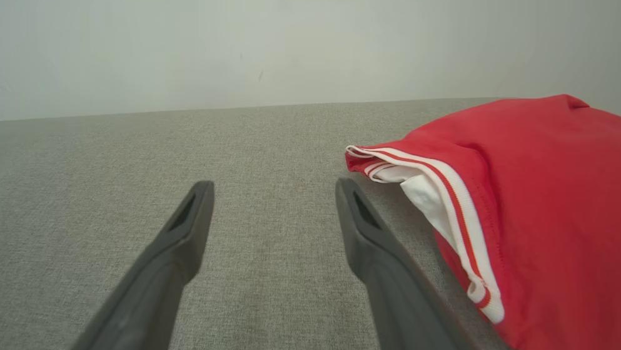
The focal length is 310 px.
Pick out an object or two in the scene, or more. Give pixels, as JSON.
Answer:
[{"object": "pale wall", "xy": [260, 14]}, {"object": "big gray cushion", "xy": [41, 183]}, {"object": "red garment", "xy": [573, 183]}]

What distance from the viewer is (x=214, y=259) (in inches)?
7.15

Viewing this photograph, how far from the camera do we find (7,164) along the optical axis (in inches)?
9.27

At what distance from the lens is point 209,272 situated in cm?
17.5

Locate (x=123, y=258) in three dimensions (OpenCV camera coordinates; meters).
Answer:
(-0.112, 0.050, 0.178)

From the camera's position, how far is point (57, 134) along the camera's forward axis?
0.274m

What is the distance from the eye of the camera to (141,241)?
0.187 m

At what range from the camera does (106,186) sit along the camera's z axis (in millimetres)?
220

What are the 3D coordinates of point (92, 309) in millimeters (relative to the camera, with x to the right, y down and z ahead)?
(-115, 72, 156)

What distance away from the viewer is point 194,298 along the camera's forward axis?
0.164m

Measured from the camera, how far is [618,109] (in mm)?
486
